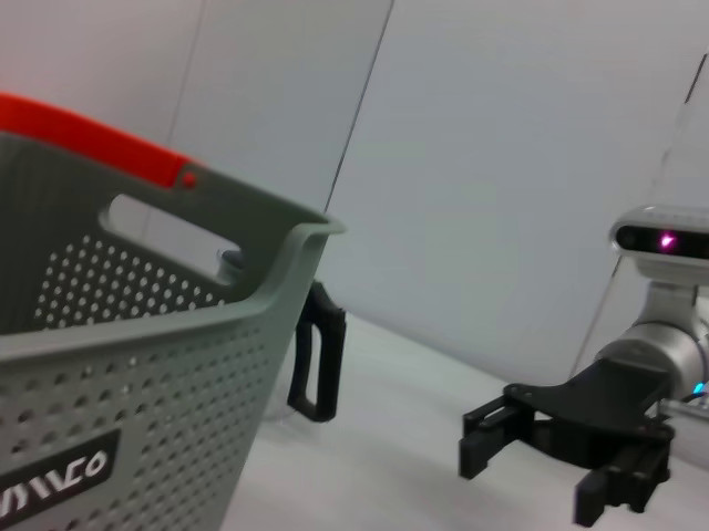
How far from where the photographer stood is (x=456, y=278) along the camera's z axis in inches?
35.82

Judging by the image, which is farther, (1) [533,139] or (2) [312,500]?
(1) [533,139]

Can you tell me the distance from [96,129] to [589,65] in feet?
2.020

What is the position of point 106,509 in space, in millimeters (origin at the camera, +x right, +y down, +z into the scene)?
(-90, 90, 255)

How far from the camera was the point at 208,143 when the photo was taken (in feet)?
2.127

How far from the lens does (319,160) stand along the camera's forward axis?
2.832 ft

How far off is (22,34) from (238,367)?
0.285 m

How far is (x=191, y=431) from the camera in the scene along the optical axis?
0.955 ft

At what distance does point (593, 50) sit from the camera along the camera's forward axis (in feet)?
2.691

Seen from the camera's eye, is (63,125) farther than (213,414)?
Yes

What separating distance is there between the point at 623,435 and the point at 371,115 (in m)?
0.632

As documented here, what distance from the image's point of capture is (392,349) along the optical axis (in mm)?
848

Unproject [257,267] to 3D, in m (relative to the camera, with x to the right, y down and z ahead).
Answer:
(-0.052, -0.002, 0.393)

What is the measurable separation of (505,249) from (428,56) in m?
0.272

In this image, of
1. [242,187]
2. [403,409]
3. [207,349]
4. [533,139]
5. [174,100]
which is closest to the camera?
[207,349]

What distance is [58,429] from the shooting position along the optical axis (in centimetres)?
21.5

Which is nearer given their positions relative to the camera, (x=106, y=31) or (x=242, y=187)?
(x=242, y=187)

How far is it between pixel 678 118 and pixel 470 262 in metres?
0.298

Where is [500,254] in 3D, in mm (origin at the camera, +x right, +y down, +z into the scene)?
(200, -20, 887)

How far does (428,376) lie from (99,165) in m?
0.475

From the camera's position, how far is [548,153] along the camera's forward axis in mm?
851

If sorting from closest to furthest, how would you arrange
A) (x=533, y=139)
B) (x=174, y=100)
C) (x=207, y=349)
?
(x=207, y=349), (x=174, y=100), (x=533, y=139)

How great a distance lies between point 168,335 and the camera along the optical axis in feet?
0.810
